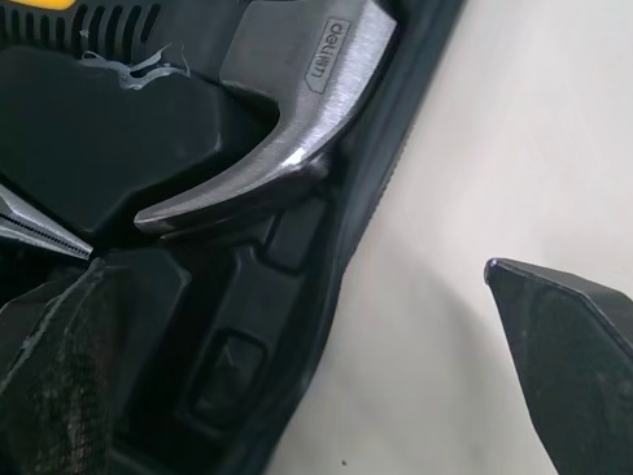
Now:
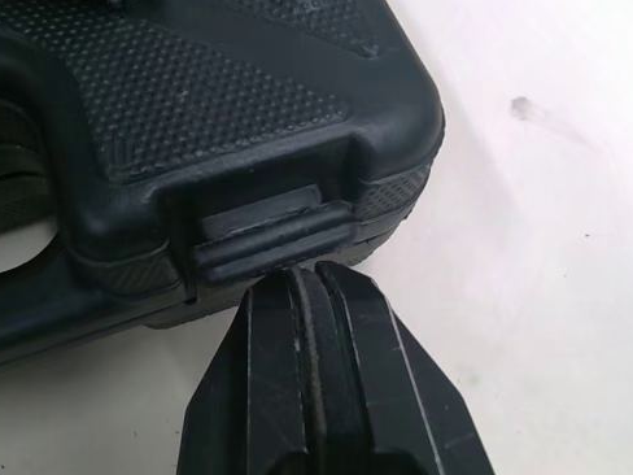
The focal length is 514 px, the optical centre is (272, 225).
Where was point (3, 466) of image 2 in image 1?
out of view
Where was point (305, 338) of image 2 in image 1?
on the gripper
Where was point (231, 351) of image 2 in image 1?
on the gripper
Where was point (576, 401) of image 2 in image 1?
out of view
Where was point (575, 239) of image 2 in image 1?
out of view
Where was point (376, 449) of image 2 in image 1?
on the gripper
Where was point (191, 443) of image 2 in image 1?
on the gripper
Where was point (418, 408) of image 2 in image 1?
on the gripper
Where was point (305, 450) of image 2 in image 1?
on the gripper
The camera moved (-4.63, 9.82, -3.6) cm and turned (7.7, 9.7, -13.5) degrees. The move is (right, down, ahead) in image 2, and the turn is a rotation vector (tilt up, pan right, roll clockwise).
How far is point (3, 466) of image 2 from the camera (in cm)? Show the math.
Same point in image 1: out of view, so can't triangulate
Depth by eye ≈ 10.8 cm
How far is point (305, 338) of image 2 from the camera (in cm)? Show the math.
Same point in image 1: it moves with the camera, so can't triangulate
Depth by eye ≈ 7.0 cm
